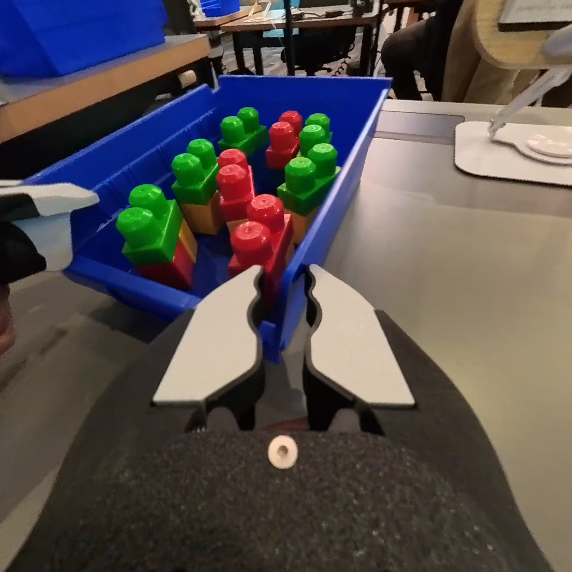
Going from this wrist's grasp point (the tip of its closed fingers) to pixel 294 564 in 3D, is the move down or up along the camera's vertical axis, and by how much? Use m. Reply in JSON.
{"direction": "down", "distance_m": 0.052}

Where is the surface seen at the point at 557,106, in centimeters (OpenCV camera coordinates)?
(130.4, -86.3, 115.1)

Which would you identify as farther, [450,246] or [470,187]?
[470,187]

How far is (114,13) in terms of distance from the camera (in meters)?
0.428

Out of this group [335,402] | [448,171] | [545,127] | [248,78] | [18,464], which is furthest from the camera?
[545,127]

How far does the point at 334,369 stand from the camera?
2.79 inches

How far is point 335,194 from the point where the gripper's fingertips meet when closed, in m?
0.056

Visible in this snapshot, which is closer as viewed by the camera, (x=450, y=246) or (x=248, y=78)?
(x=450, y=246)

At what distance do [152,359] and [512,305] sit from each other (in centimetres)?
25.7

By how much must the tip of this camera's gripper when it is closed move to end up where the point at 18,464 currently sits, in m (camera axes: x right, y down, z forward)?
(-0.172, 0.125, 0.012)

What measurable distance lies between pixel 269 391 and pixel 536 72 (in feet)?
5.824

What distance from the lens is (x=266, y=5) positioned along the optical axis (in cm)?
192.1

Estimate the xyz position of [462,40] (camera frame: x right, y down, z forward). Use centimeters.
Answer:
(74.0, -102.6, 100.4)

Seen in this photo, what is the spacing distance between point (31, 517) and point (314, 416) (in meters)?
0.174

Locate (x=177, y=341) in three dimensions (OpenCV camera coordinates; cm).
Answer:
(-3.6, 1.8, 7.9)

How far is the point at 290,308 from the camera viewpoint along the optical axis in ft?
0.449

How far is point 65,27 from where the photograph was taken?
0.379 metres

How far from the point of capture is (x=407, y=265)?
0.230 m

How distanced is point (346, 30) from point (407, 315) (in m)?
2.532

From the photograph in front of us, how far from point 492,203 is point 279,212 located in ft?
0.866

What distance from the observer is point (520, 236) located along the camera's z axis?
0.788ft

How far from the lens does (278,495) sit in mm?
43

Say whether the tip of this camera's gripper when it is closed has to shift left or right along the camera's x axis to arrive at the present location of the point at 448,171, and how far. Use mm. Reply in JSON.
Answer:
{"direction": "right", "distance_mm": 217}

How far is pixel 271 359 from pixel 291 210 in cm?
13.7

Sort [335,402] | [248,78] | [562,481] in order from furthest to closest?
[248,78], [562,481], [335,402]

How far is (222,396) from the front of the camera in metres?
0.064

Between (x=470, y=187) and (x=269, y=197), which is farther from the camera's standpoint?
(x=470, y=187)
